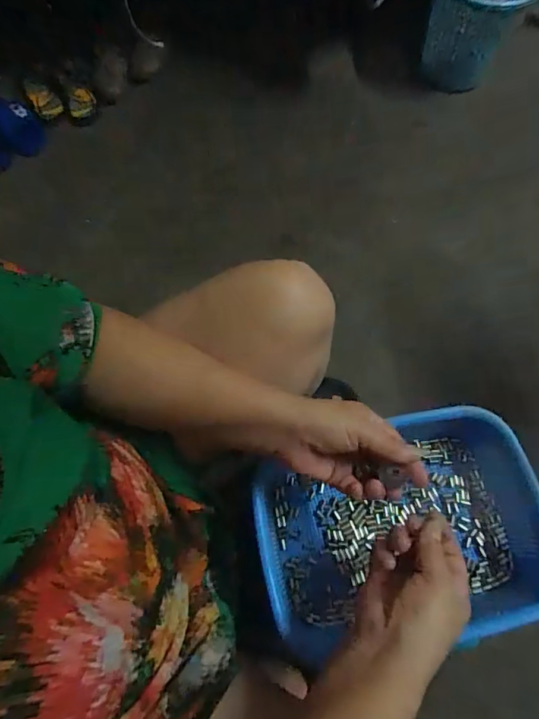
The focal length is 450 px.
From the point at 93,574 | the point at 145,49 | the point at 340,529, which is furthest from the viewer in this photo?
the point at 145,49

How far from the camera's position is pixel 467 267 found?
0.89 m

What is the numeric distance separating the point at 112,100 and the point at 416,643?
51.42 inches

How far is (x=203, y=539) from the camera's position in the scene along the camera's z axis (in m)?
0.51

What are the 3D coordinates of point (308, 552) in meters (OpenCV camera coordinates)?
(0.043, 0.214, 0.516)

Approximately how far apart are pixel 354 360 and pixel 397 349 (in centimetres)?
8.9

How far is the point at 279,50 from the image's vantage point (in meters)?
1.09

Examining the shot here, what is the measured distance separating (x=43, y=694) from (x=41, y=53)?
1.28 metres

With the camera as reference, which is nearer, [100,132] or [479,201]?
[479,201]

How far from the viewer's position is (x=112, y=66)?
109.0cm

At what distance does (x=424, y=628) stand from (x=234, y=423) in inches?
8.05

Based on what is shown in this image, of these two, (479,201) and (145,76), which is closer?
(479,201)

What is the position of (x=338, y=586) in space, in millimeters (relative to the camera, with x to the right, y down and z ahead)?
(74, 244, 500)

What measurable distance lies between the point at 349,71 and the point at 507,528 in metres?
1.05

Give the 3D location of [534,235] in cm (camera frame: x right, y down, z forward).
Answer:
(49.5, -23.3, 84.8)

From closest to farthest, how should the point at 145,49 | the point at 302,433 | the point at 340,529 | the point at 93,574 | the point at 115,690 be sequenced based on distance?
1. the point at 115,690
2. the point at 93,574
3. the point at 302,433
4. the point at 340,529
5. the point at 145,49

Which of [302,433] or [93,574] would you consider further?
[302,433]

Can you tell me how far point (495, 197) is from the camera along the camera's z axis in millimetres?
854

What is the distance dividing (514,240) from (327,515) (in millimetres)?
658

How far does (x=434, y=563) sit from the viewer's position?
37.4 centimetres

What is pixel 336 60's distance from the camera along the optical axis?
1.06 m

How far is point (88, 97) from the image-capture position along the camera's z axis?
44.50 inches

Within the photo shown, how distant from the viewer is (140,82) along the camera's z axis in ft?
3.70
